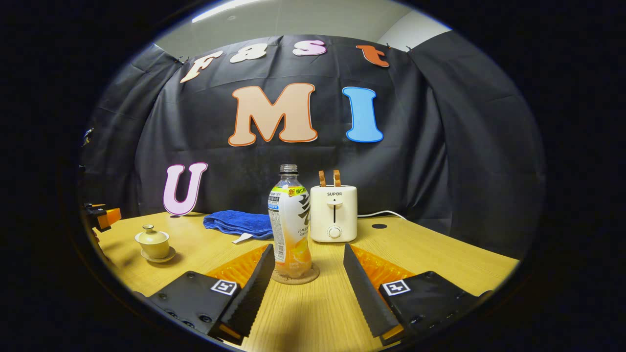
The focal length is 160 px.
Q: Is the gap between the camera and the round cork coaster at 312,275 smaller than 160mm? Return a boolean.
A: False
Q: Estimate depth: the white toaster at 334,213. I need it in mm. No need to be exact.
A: 392mm.
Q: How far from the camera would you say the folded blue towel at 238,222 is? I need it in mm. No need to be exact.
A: 486mm.
